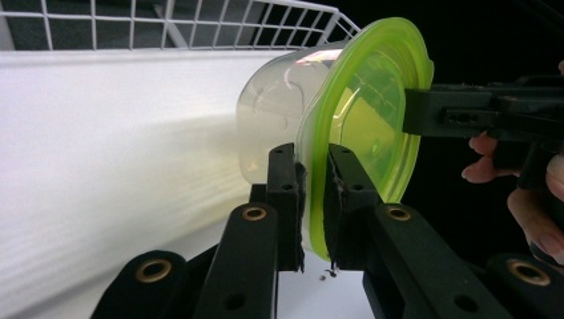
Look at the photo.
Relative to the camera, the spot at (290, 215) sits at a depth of 78 millimeters.
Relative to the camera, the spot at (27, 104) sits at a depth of 160 millimeters.
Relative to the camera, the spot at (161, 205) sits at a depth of 158 millimeters.
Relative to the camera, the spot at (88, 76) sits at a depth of 190 millimeters.
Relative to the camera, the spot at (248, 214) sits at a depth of 71 millimeters.
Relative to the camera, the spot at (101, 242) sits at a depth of 135 millimeters.
